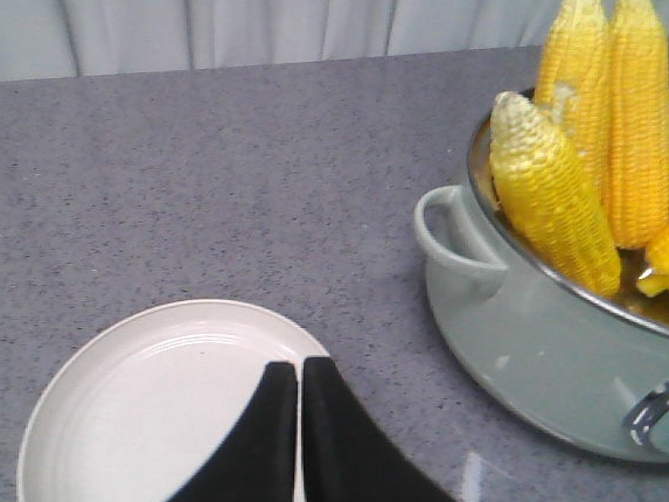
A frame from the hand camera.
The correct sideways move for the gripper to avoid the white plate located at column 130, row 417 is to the right.
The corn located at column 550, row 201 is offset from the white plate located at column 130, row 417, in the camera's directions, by 23.4 cm right, 12.9 cm up and 6.6 cm back.
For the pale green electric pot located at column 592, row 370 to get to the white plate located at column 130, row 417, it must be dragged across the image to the left.
